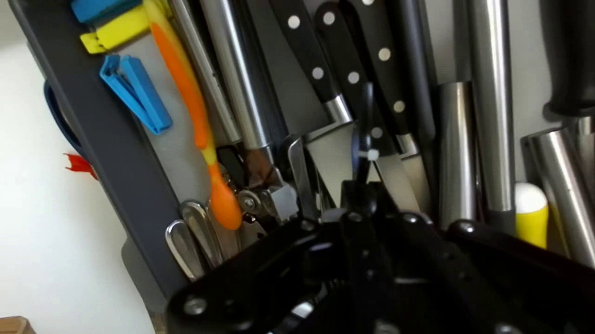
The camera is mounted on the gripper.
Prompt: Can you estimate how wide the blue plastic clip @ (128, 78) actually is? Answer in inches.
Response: 0.9

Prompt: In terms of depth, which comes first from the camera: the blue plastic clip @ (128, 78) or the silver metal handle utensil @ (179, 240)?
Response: blue plastic clip

